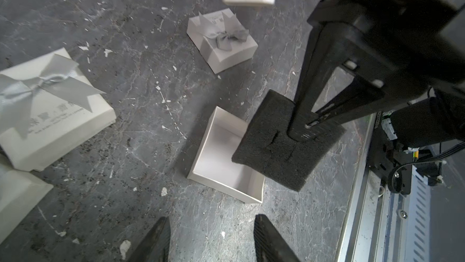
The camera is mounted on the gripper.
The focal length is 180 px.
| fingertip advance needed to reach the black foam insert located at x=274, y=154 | 6.2 cm |
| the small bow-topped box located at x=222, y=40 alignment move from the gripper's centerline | Right by 1.4 cm and up by 7.9 cm |
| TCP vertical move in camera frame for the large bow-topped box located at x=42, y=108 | Up |
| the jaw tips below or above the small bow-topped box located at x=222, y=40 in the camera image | Below |
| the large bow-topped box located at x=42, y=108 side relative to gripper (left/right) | Left |
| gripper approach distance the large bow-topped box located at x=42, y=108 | 6.8 cm |
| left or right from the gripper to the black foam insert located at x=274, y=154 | Right |
